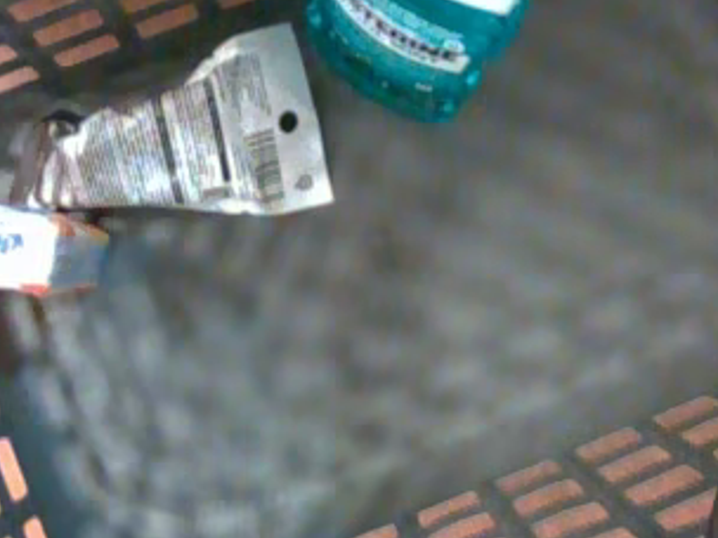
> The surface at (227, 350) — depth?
33.7 centimeters.
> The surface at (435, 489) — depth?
33.6 centimeters.
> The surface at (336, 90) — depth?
34.0 centimeters.
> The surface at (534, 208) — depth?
34.5 centimeters.
